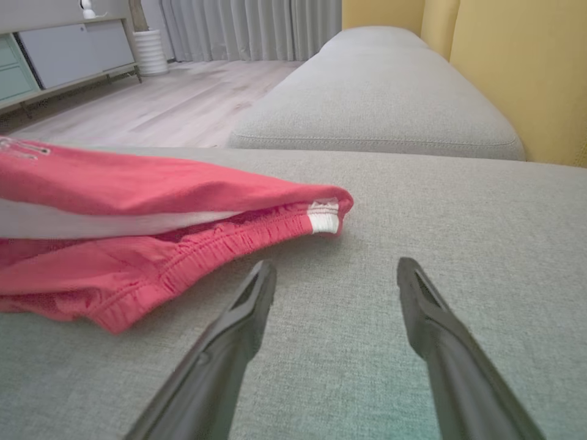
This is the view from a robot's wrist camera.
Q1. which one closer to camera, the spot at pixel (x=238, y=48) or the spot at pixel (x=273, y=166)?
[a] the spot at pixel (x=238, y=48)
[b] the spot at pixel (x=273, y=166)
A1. [b] the spot at pixel (x=273, y=166)

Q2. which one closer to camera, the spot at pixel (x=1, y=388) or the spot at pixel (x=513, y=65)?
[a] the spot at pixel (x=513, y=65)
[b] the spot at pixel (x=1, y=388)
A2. [b] the spot at pixel (x=1, y=388)

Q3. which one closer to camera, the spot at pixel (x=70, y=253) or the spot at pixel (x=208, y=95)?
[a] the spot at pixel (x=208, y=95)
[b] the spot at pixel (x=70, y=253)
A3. [b] the spot at pixel (x=70, y=253)

